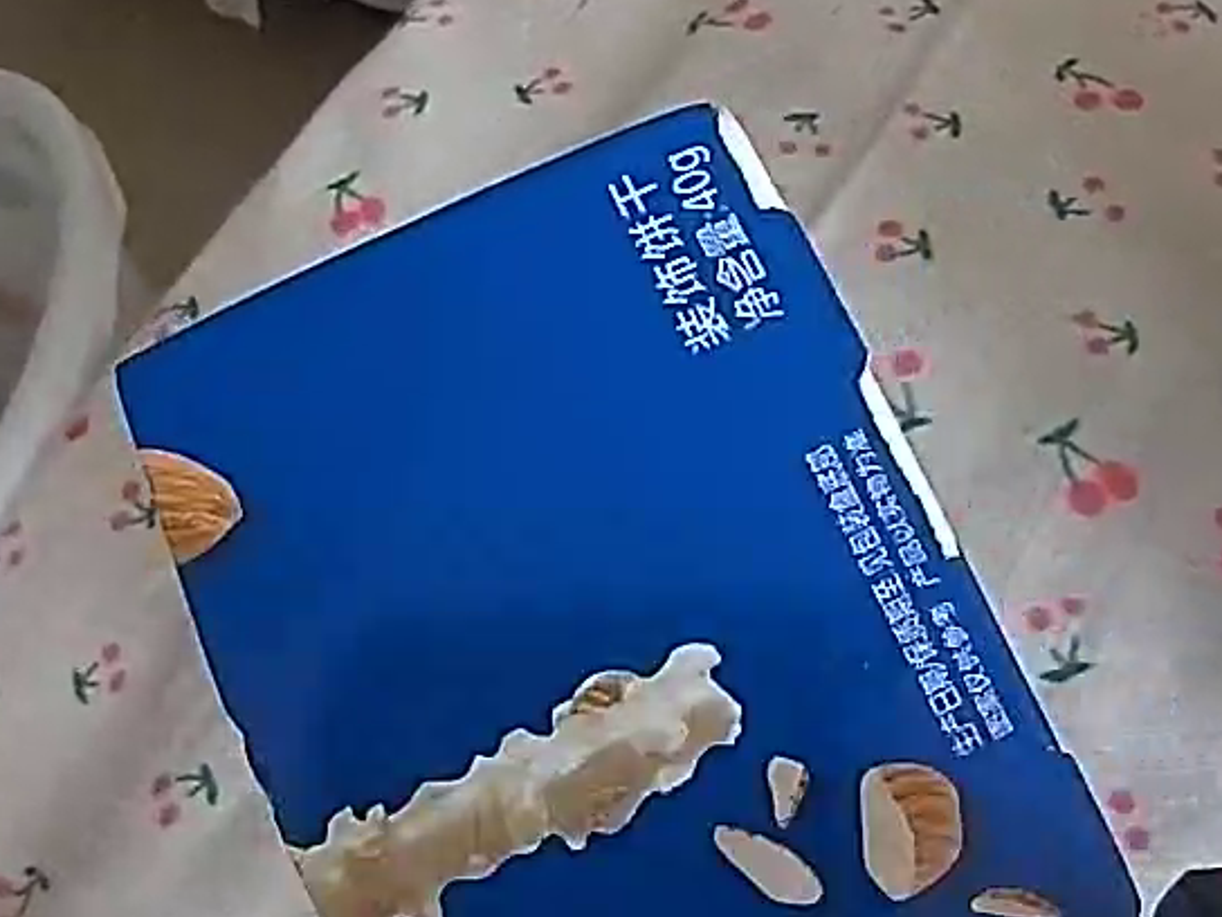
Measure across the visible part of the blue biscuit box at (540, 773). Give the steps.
Real size ≈ 5.5 cm
Edges: (309, 891), (960, 560)
Apparent size = √((960 - 309)² + (891 - 560)²) = 730 px
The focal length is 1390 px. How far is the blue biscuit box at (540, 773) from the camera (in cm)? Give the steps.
Depth = focal length × real size / apparent size = 1390 × 5.5 / 730 = 10.5 cm
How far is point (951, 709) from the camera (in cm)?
10.2
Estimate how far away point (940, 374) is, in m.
0.237
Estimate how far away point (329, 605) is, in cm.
10.1
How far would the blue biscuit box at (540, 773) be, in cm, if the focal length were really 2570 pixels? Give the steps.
Depth = focal length × real size / apparent size = 2570 × 5.5 / 730 = 19.4 cm
